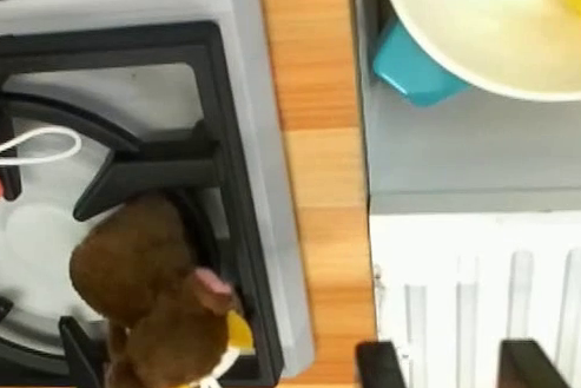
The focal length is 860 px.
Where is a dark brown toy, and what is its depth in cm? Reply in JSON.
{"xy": [159, 297], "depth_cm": 25.3}
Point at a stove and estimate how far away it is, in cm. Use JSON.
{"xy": [55, 11], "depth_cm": 23.6}
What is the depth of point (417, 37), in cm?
27.0
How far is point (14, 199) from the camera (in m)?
0.27
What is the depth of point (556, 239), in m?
0.29
